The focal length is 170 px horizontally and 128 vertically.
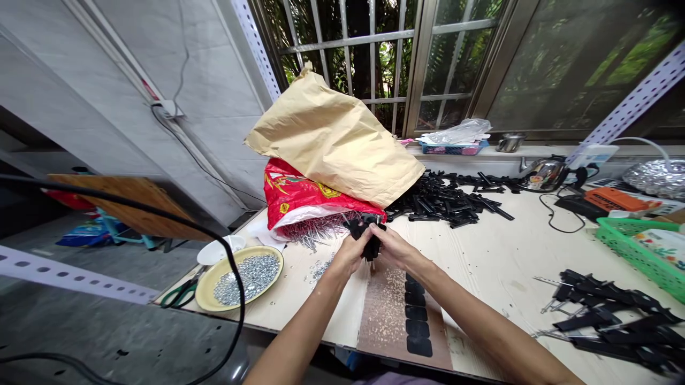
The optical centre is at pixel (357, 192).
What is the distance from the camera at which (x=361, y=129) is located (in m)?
0.61

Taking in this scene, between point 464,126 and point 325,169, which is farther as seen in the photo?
point 464,126

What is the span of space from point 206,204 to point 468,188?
163.2 centimetres

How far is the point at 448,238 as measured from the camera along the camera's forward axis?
52.2 cm

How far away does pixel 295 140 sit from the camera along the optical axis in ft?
2.18

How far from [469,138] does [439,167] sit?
20.7 cm

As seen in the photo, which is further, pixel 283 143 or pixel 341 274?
pixel 283 143

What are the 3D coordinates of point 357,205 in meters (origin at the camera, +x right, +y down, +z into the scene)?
(-0.001, 0.053, 0.521)

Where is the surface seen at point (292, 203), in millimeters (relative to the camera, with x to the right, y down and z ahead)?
(-216, 47, 563)

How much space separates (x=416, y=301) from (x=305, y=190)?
1.713ft

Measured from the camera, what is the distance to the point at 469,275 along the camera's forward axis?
1.358 ft

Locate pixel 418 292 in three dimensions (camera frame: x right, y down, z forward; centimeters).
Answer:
(13.2, 28.4, 36.4)

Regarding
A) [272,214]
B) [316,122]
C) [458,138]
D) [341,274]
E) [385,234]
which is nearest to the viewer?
[341,274]

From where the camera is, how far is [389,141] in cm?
62.5

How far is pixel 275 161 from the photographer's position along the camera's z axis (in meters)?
0.78

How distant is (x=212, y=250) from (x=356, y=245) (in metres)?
0.46

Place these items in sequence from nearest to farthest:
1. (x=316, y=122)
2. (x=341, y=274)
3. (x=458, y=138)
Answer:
(x=341, y=274)
(x=316, y=122)
(x=458, y=138)

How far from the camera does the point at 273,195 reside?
0.64 m

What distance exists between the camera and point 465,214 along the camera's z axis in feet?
1.89

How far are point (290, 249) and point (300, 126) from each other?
0.56m

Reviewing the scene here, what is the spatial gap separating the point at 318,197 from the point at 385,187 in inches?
9.04

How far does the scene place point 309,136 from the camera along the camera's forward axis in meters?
0.66

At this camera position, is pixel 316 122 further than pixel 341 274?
Yes
